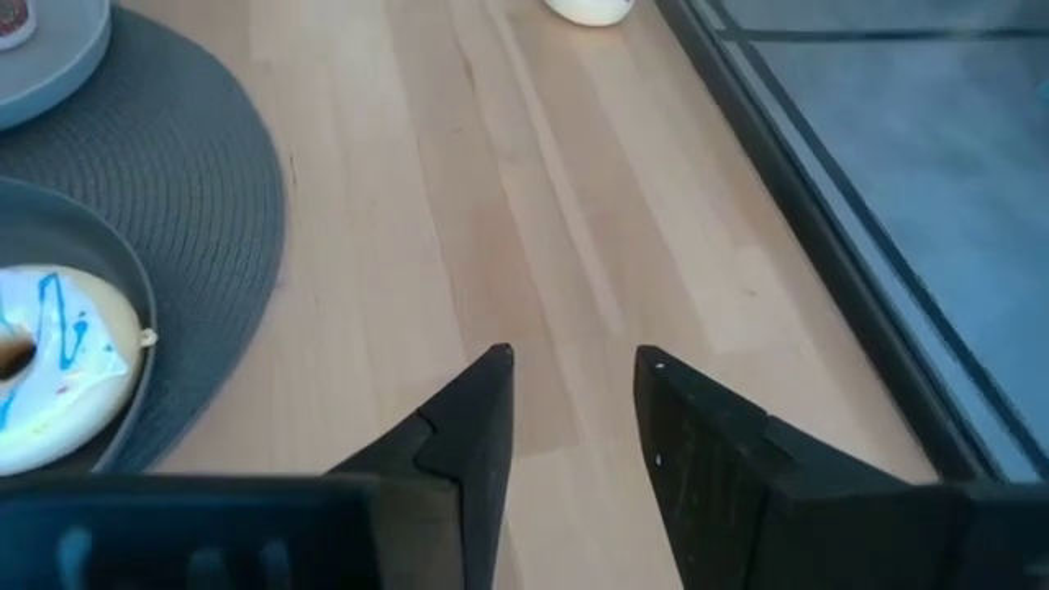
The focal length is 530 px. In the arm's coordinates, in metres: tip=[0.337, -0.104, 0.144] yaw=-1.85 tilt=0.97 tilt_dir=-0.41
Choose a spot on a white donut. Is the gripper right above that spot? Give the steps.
White donut: at (68, 310)
Spot straight below the gripper: (482, 525)
Error right in the image ≈ -0.171 m
Error up in the image ≈ 0.061 m
Image right, in the arm's axes = (cos(yaw), sin(yaw)) = (cos(-1.85), sin(-1.85)) = (-0.276, -0.961)
Image up, in the arm's axes = (-sin(yaw), cos(yaw)) = (0.961, -0.276)
Move = error right × image right + error up × image up = -0.171 × (-0.276, -0.961) + 0.061 × (0.961, -0.276) = (0.106, 0.147) m
New position = tip + move = (0.337, -0.104) + (0.106, 0.147) = (0.443, 0.043) m
Length of the move = √(0.106² + 0.147²) = 0.181 m
Lined up (within 0.02 m)? 0.181 ≥ 0.02, so no
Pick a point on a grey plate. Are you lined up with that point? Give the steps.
Grey plate: at (53, 231)
Spot straight below the gripper: (482, 525)
Error right in the image ≈ -0.211 m
Error up in the image ≈ 0.114 m
Image right, in the arm's axes = (cos(yaw), sin(yaw)) = (cos(-1.85), sin(-1.85)) = (-0.276, -0.961)
Image up, in the arm's axes = (-sin(yaw), cos(yaw)) = (0.961, -0.276)
Move = error right × image right + error up × image up = -0.211 × (-0.276, -0.961) + 0.114 × (0.961, -0.276) = (0.168, 0.171) m
New position = tip + move = (0.337, -0.104) + (0.168, 0.171) = (0.505, 0.067) m
Length of the move = √(0.168² + 0.171²) = 0.240 m
Lined up (within 0.02 m)? 0.240 ≥ 0.02, so no
